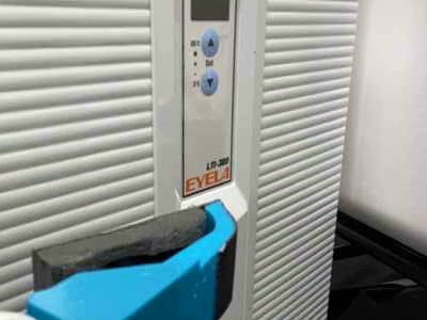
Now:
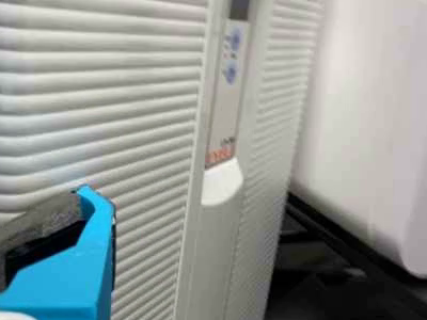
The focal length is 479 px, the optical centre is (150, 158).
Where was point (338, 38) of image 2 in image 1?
[382, 26]
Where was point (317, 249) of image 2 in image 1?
[360, 262]
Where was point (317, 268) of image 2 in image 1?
[364, 284]
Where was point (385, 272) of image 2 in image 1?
out of view
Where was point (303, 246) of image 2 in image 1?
[345, 261]
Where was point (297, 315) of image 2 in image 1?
out of view
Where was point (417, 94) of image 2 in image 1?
out of view
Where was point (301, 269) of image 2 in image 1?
[346, 287]
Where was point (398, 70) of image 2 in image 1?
out of view
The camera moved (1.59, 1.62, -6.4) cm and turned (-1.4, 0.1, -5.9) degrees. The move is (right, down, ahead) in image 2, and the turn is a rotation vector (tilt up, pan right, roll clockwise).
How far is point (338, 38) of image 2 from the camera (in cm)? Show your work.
Same point in image 1: (382, 26)
Lens distortion: small
Corrected for the turn = (382, 26) rotated by (1.4, -0.1, 5.9) degrees = (395, 38)
Shift in x = 395 - 338 = 57 px
Pixels from centre = 395 - 150 = 245 px
Depth = (focal length · move right - pixels from centre · move ahead) / shift = (479 · 1.59 - 245 · (-6.4)) / 57 = (761.61 - (-1568)) / 57 = 2329.61 / 57 = 40.9 cm
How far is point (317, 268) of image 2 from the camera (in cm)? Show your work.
Same point in image 1: (364, 284)
Lens distortion: small
Corrected for the turn = (364, 284) rotated by (1.4, -0.1, 5.9) degrees = (348, 293)
Shift in x = 348 - 317 = 31 px
Pixels from centre = 348 - 150 = 198 px
Depth = (focal length · move right - pixels from centre · move ahead) / shift = (479 · 1.59 - 198 · (-6.4)) / 31 = (761.61 - (-1267.2)) / 31 = 2028.81 / 31 = 65.4 cm
